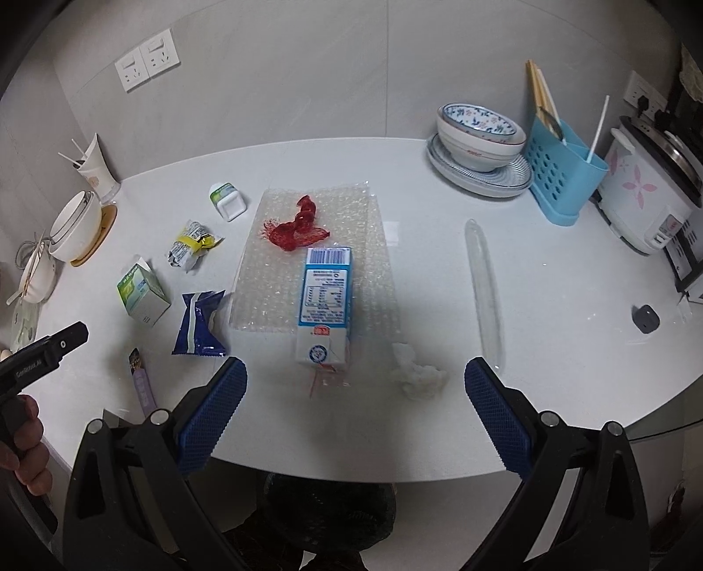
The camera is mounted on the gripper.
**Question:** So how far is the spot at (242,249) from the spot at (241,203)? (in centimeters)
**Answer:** 8.0

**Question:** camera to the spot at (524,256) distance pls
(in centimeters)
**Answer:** 32.7

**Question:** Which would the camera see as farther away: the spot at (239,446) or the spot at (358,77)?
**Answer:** spot at (358,77)

